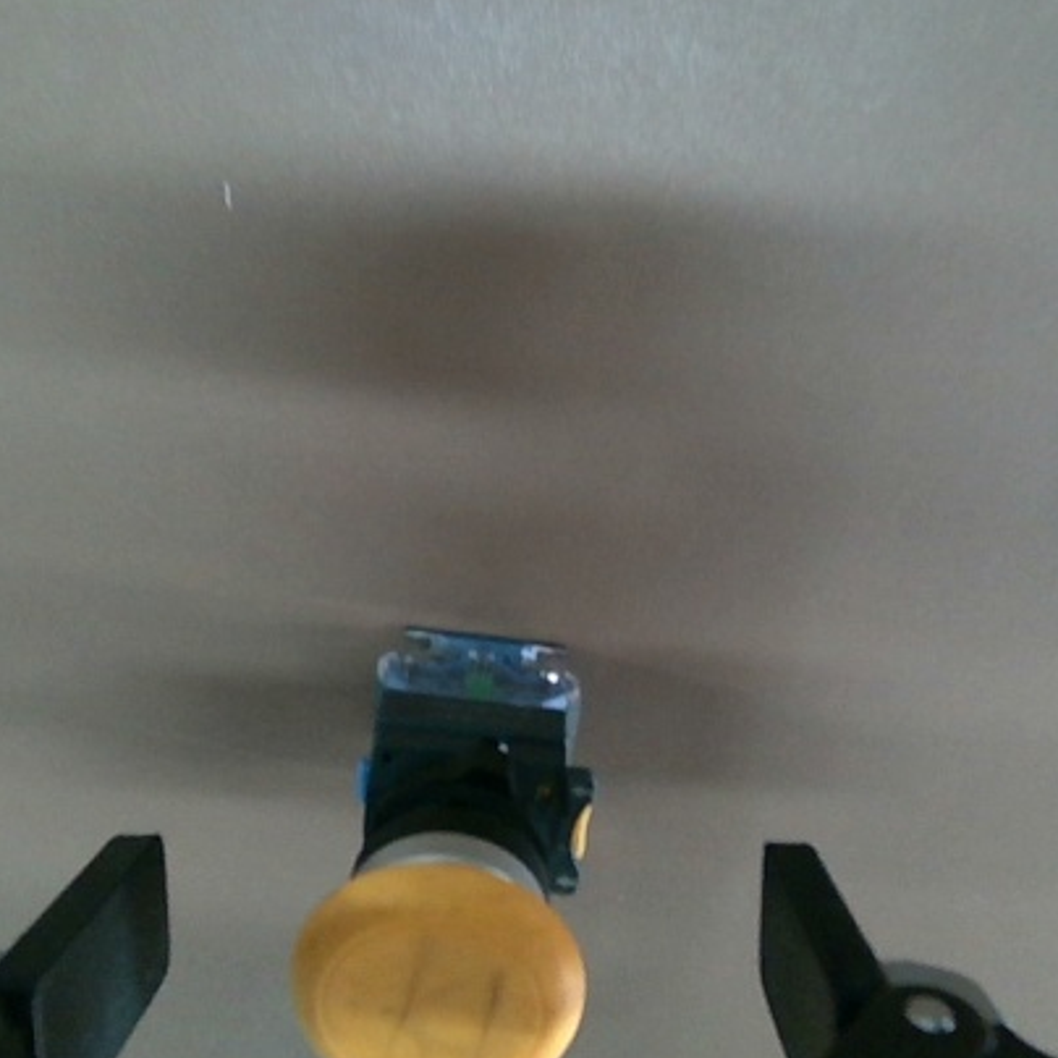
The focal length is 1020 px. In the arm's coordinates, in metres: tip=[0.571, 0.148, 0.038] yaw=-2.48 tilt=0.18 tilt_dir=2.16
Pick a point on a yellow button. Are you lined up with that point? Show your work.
Yellow button: at (443, 988)
Going straight down, the gripper lands at: (474, 867)
Offset right in the image: about -0.001 m
Offset up in the image: about 0.008 m (measured parallel to the ground, though from here the point appears below the landing spot)
Image right, in the arm's axes = (cos(yaw), sin(yaw)) = (cos(-2.48), sin(-2.48)) = (-0.789, -0.614)
Image up, in the arm's axes = (-sin(yaw), cos(yaw)) = (0.614, -0.789)
Move = offset right * image right + offset up * image up = -0.001 * (-0.789, -0.614) + 0.008 * (0.614, -0.789) = (0.006, -0.006) m
New position = tip + move = (0.571, 0.148) + (0.006, -0.006) = (0.577, 0.142) m
Length of the move = sqrt(0.006^2 + (-0.006)^2) = 0.008 m
Lined up (within 0.02 m)? 0.008 < 0.02, so yes
